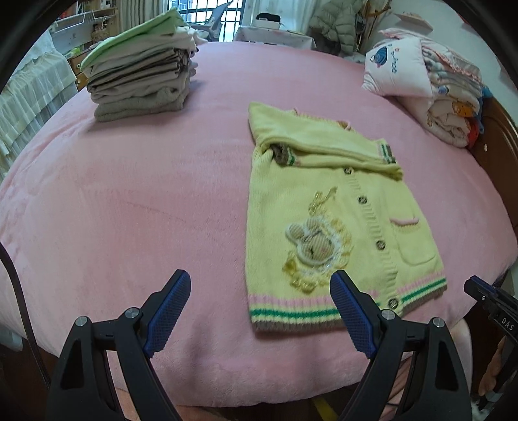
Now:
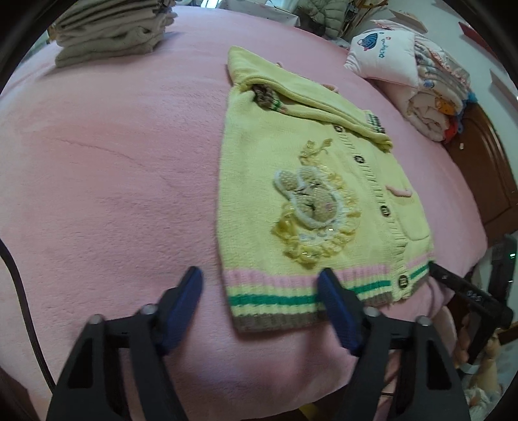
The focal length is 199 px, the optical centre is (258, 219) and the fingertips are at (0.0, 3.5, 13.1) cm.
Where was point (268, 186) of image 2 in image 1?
[281, 237]
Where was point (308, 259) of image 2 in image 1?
[306, 288]
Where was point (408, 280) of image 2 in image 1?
[399, 302]
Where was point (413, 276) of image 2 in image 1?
[407, 298]
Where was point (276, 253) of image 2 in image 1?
[284, 284]
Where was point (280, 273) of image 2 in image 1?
[285, 297]
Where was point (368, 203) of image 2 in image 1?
[364, 241]
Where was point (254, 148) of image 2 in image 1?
[272, 206]
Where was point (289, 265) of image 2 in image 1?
[293, 291]
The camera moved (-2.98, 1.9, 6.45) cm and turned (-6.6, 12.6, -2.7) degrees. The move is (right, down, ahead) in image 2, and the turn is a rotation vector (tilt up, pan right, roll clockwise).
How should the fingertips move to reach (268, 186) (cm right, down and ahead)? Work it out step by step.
Match in image 1: (281, 237)
Lens distortion: small
Corrected for the turn = (281, 237) rotated by (6.6, -12.6, 2.7) degrees = (237, 214)
Disparity in x = 237 - 268 = -31 px
Pixels from centre = 237 - 258 = -21 px
Depth = (focal length * move right - pixels from centre * move ahead) / disparity = (199 * (-2.98) - (-21) * 6.45) / (-31) = (-593.02 - (-135.45)) / (-31) = -457.57 / (-31) = 14.8 cm
Right of the camera = (x - centre x) * depth / focal length = (268 - 258) * 14.8 / 199 = 0.7 cm
Down from the camera = (y - centre y) * depth / focal length = (186 - 219) * 14.8 / 199 = -2.5 cm
From the fingertips = (right, down, depth) - fingertips = (0.7, -2.5, 14.8) - (0.0, 3.5, 13.1) = (0.7, -6.0, 1.7) cm
Between the fingers? no
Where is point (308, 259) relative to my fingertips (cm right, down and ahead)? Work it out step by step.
Match in image 1: (306, 288)
Lens distortion: small
Corrected for the turn = (306, 288) rotated by (6.6, -12.6, 2.7) degrees = (258, 263)
Disparity in x = 258 - 308 = -50 px
Pixels from centre = 258 - 258 = 0 px
Depth = (focal length * move right - pixels from centre * move ahead) / disparity = (199 * (-2.98) - 0 * 6.45) / (-50) = (-593.02 - 0) / (-50) = -593.02 / (-50) = 11.9 cm
Right of the camera ≈ 3.1 cm
Down from the camera ≈ 2.5 cm
From the fingertips = (right, down, depth) - fingertips = (3.1, 2.5, 11.9) - (0.0, 3.5, 13.1) = (3.1, -1.0, -1.2) cm
Between the fingers? maybe
